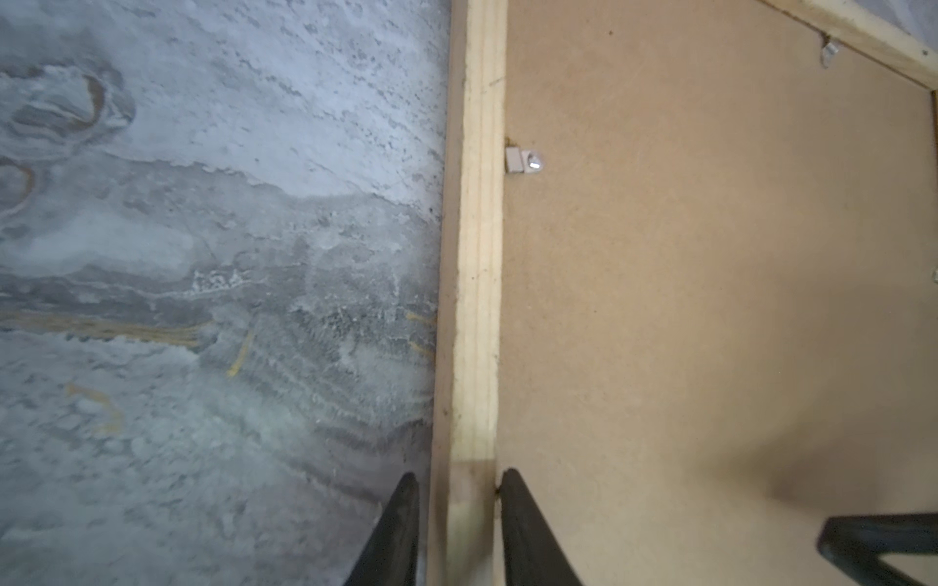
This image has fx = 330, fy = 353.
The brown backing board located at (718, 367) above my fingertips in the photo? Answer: Yes
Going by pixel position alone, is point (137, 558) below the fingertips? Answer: Yes
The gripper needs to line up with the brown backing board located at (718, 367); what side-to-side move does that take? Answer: Right by 10.8cm
